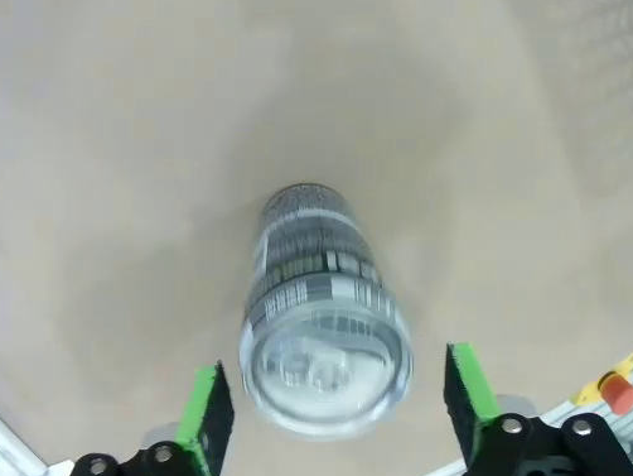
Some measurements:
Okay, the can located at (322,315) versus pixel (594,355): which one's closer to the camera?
the can located at (322,315)
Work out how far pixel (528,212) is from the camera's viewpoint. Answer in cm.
27.3 cm
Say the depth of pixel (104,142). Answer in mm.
239 mm
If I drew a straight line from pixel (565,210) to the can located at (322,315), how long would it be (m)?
0.222 m
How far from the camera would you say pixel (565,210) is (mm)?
275 mm
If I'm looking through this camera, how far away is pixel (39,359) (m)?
0.284 m
